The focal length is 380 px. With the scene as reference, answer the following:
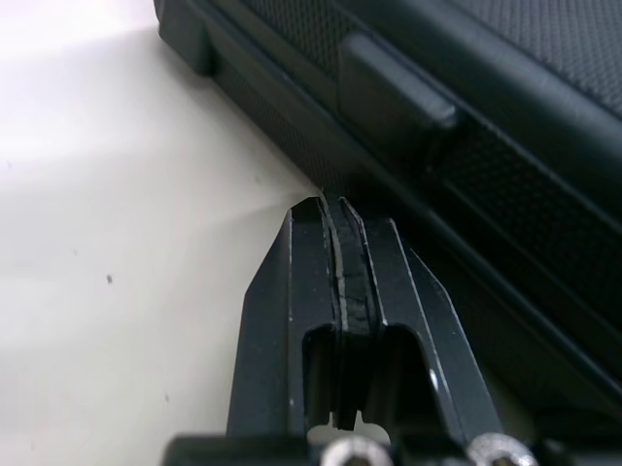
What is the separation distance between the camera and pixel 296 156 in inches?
4.05

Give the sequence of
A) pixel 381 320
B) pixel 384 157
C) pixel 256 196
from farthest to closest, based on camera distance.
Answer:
pixel 256 196
pixel 384 157
pixel 381 320

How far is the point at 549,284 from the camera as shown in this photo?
63 millimetres

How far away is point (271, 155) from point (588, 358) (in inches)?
3.52

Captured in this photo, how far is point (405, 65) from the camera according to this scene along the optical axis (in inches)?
2.56

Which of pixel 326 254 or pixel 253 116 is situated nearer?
pixel 326 254

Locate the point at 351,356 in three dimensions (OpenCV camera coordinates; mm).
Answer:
(6, 18, 56)

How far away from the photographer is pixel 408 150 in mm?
68

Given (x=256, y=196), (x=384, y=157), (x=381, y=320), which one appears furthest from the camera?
(x=256, y=196)

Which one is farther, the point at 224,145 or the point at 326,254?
the point at 224,145

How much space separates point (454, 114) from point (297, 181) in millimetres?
56

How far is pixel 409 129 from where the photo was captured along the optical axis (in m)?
0.065

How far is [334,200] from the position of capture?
0.243 ft

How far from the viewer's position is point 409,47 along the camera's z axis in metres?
0.065

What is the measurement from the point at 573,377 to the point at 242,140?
0.099 m

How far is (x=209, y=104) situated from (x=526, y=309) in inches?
4.12

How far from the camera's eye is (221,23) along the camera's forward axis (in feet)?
0.311

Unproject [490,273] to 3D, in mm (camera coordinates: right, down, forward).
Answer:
(33, 8, 69)

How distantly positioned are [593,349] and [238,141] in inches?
3.88

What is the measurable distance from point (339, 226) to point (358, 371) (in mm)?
24

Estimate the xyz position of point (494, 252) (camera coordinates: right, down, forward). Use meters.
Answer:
(0.032, 0.004, 0.067)

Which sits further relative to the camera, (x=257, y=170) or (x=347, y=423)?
(x=257, y=170)

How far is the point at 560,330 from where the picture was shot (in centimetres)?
6.5
